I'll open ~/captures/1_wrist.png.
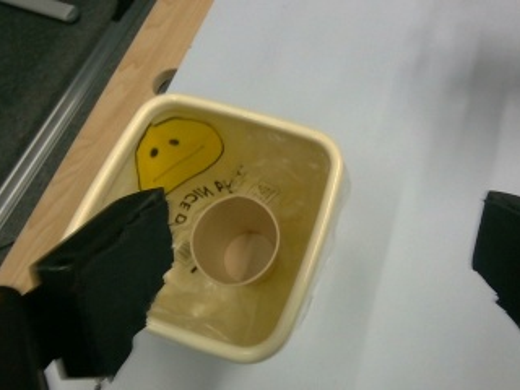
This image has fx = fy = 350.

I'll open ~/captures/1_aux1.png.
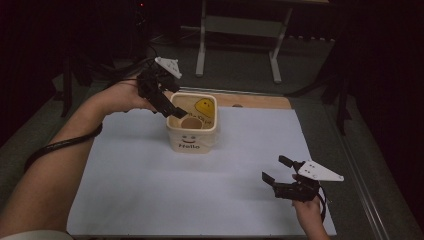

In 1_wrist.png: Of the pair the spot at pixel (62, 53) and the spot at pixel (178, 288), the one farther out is the spot at pixel (62, 53).
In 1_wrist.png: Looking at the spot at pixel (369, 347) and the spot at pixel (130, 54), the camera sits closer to the spot at pixel (369, 347).
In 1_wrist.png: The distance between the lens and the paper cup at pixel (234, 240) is 36.2 cm.
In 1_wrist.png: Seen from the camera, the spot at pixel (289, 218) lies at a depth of 34.4 cm.
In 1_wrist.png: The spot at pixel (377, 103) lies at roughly 41.5 cm from the camera.
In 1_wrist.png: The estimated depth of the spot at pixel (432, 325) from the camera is 32.1 cm.
